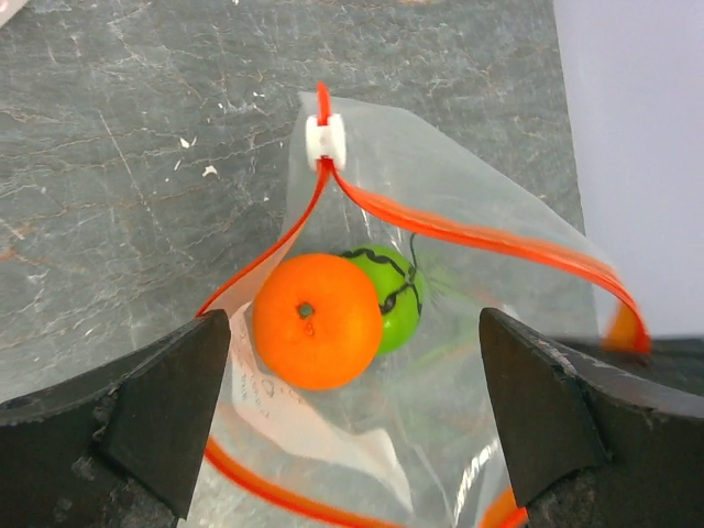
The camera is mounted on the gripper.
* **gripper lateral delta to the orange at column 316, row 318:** left: 22 millimetres
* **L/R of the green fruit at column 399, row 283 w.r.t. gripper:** right
